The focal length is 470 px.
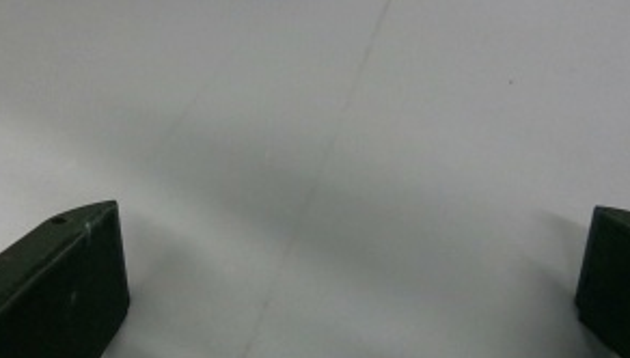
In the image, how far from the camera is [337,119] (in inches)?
4.73

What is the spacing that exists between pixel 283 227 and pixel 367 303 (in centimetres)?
2.5

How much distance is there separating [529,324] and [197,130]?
8.8 centimetres

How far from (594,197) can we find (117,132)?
4.61 inches

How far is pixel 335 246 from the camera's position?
10.4 centimetres

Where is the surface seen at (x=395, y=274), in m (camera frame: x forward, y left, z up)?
(0.102, -0.017, -0.021)

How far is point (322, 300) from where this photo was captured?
0.098 meters

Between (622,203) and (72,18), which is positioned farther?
(72,18)

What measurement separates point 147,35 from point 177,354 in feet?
0.287

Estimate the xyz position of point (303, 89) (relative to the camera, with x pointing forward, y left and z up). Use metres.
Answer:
(0.124, 0.003, 0.024)

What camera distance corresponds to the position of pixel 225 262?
0.333ft

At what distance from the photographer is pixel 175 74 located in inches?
4.94

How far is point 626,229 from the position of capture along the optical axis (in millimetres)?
75

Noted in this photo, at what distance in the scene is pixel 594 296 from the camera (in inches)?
3.32

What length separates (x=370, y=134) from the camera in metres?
0.118

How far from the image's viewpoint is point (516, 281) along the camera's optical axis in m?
0.102

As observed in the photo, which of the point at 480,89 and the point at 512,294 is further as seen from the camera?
the point at 480,89

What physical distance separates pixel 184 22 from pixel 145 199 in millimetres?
56

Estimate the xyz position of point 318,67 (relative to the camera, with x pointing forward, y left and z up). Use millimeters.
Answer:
(128, -1, 30)

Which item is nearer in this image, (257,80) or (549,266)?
(549,266)
